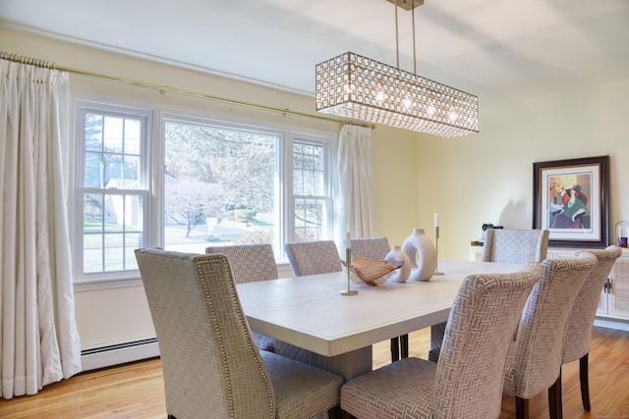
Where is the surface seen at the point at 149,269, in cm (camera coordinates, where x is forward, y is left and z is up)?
(152, 58, -21)

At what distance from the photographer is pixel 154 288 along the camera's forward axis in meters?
1.54

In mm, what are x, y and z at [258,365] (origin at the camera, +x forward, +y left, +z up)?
(1393, 180, -508)

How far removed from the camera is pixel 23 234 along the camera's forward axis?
2.81 metres

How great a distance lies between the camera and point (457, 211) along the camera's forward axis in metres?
5.36

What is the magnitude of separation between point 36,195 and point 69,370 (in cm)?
122

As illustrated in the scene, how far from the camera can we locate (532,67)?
3.73 meters

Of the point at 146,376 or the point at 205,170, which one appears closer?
the point at 146,376

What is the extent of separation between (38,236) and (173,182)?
44.8 inches

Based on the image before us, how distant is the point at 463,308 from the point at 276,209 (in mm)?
3237

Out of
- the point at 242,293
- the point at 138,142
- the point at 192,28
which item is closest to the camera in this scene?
the point at 242,293

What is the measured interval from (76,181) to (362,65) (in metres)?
2.28

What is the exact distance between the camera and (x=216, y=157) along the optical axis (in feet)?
13.1

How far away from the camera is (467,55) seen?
11.3 feet

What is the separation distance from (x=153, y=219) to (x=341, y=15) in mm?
2146

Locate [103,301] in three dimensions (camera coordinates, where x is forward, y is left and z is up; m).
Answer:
(3.28, 1.61, -0.71)

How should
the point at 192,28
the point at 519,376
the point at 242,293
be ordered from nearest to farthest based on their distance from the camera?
the point at 519,376 < the point at 242,293 < the point at 192,28

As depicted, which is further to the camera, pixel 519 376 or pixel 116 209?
pixel 116 209

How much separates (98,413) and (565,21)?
379cm

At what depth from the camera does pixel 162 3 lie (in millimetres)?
2588

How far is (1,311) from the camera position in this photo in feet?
8.94

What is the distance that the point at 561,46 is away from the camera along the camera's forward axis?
10.7ft
